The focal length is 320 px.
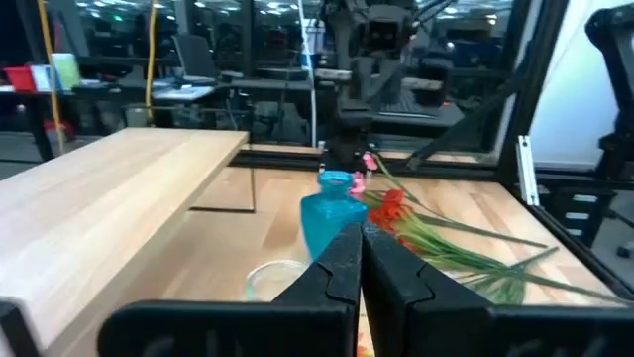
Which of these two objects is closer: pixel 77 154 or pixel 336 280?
pixel 336 280

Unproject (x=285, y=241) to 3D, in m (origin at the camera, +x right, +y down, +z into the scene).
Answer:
(-0.053, 0.093, 0.498)

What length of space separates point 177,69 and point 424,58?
2606 millimetres

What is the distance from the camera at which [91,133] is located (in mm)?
2506

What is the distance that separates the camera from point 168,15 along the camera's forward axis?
2909 millimetres

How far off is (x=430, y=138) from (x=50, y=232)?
3.169 ft

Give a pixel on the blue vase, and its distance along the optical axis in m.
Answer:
(332, 212), 0.392 m

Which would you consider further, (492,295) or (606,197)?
(606,197)

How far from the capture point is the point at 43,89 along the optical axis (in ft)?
6.172

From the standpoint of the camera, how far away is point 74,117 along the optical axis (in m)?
2.442

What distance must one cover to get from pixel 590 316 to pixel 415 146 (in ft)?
3.216

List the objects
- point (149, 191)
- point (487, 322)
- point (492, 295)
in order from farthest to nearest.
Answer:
point (492, 295) → point (149, 191) → point (487, 322)

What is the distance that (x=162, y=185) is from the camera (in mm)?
325

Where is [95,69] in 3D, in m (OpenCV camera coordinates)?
(-1.600, -0.796, 2.265)

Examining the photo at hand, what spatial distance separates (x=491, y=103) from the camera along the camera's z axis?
0.670 m

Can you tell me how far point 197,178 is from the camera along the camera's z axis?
34.4cm

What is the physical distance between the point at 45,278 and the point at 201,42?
285.3cm

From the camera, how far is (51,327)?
16.2 centimetres
